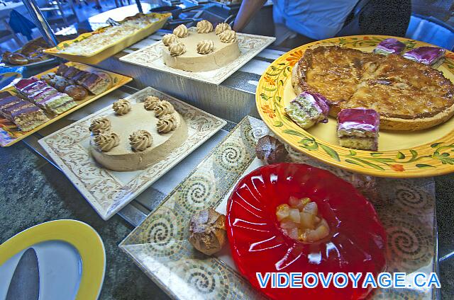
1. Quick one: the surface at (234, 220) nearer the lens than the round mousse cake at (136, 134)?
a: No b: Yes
b
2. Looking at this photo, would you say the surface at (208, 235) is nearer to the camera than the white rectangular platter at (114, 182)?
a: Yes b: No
a
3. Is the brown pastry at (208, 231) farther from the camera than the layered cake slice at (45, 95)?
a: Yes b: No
b
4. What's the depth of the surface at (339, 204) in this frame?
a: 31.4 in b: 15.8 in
b
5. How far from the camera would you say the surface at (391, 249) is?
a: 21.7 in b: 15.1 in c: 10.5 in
b
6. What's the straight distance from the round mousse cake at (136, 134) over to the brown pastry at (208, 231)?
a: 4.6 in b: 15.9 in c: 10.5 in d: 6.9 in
c
